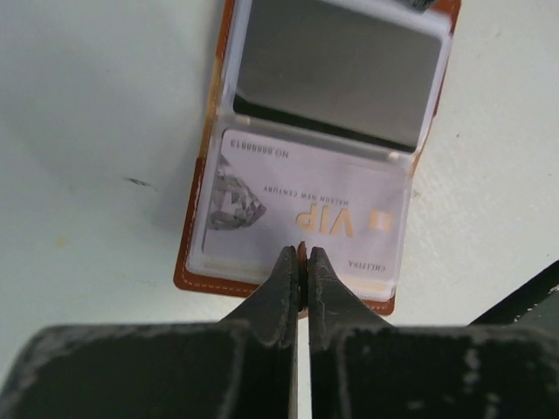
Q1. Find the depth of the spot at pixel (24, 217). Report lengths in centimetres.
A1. It's roughly 17.1 cm from the lens.

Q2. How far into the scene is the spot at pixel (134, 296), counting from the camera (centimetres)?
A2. Close to 18.4 cm.

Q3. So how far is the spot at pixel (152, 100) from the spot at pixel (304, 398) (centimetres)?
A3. Roughly 13.6 cm in a straight line.

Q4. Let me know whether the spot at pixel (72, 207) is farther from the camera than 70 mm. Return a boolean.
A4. true

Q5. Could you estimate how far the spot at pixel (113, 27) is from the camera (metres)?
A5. The depth is 0.159 m.

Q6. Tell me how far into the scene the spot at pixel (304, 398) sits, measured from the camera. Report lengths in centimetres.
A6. The spot at pixel (304, 398) sits about 8.4 cm away.

